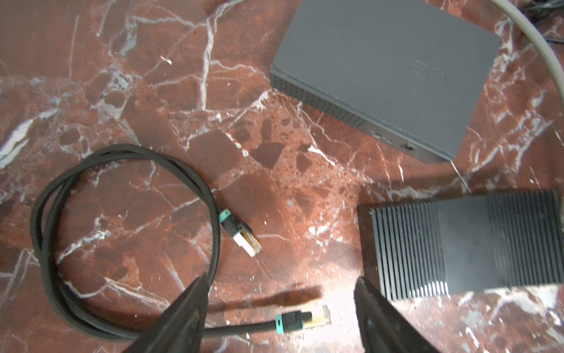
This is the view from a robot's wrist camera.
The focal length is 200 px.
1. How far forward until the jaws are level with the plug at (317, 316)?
3 centimeters.
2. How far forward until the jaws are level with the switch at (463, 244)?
5 centimeters.
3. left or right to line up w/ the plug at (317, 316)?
Right.
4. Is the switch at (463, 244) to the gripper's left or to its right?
Right.
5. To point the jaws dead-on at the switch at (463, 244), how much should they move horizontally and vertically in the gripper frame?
14 centimeters to the right and 2 centimeters down.
